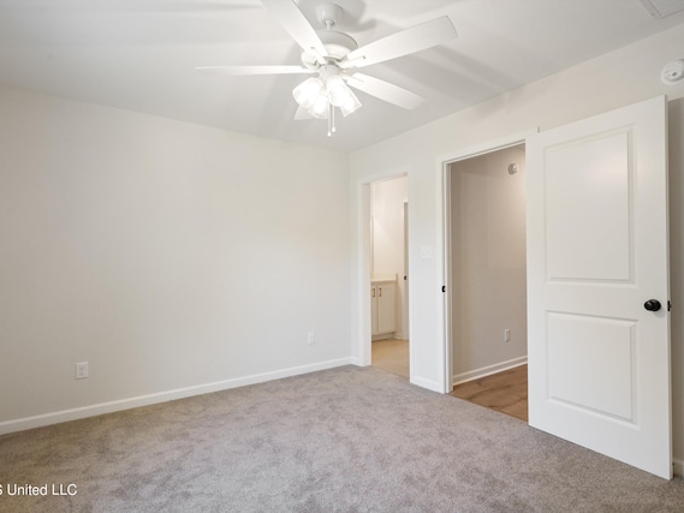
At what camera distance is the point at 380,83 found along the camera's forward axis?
1.97 metres

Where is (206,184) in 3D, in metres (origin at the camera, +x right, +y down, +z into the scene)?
(-1.23, -0.66, 3.42)

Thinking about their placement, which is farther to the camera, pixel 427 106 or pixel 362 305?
pixel 362 305

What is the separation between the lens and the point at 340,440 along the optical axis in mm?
2395

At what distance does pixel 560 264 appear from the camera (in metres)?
2.33

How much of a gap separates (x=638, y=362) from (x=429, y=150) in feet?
7.33

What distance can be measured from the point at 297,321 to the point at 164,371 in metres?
1.29

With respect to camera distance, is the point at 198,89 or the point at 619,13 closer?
the point at 619,13

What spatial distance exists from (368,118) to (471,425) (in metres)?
2.58

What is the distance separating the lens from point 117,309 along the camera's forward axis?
9.94 feet

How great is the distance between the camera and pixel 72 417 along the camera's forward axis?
2.85 m

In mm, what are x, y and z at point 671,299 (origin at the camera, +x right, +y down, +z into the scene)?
(1820, 239, 1966)

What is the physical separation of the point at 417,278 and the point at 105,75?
9.30 ft

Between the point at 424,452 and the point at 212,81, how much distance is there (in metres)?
2.77

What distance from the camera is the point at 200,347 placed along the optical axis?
11.1 ft

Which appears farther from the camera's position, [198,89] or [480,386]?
[480,386]

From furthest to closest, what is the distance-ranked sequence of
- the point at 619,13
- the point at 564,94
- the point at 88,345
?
the point at 88,345, the point at 564,94, the point at 619,13

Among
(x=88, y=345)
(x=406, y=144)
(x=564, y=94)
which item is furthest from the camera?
(x=406, y=144)

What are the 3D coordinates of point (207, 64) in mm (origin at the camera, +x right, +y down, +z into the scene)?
(-834, -1199, 2342)

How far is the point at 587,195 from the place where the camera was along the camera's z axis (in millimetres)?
2194

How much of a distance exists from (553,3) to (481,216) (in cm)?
218

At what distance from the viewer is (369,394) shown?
10.6ft

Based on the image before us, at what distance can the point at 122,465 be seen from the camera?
2.18m
